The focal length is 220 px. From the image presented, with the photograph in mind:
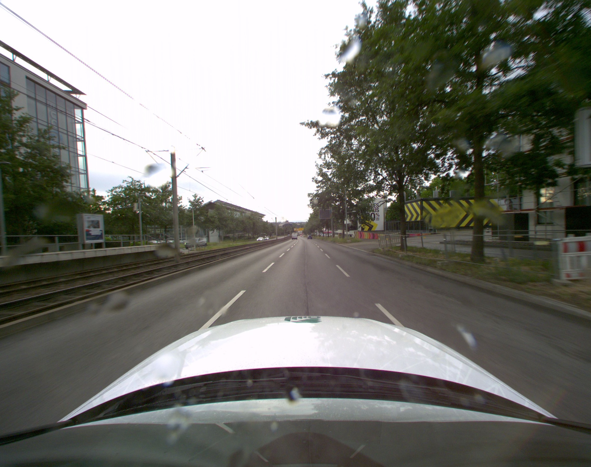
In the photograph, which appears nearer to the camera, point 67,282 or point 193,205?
point 67,282

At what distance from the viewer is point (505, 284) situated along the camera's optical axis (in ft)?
18.4

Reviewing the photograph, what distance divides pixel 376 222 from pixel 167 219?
39417mm

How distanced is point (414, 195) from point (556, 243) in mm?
56072

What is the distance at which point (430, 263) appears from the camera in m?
9.33

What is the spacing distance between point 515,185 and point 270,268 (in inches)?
481

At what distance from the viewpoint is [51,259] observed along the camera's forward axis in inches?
397

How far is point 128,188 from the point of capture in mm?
32182

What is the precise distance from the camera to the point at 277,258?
13.9m

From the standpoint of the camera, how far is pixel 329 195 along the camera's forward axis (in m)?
36.3

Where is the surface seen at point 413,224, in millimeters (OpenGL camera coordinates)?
(19160, 1276, -37123)

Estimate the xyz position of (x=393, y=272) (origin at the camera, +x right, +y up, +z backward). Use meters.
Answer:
(3.60, -1.52, -8.52)

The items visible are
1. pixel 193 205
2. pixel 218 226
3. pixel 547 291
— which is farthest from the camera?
pixel 218 226

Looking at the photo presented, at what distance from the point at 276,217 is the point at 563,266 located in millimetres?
65920

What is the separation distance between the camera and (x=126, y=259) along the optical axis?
49.5ft

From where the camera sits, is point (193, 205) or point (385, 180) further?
point (193, 205)

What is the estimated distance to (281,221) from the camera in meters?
70.3

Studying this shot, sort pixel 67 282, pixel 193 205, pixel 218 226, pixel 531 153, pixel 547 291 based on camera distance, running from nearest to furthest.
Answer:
pixel 547 291, pixel 531 153, pixel 67 282, pixel 193 205, pixel 218 226

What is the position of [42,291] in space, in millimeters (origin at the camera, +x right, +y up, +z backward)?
(-8784, -1995, -7539)

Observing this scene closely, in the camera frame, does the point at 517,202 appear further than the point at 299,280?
Yes

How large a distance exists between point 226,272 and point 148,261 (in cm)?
954

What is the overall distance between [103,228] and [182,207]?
2836 centimetres

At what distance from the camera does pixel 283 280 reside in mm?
7378
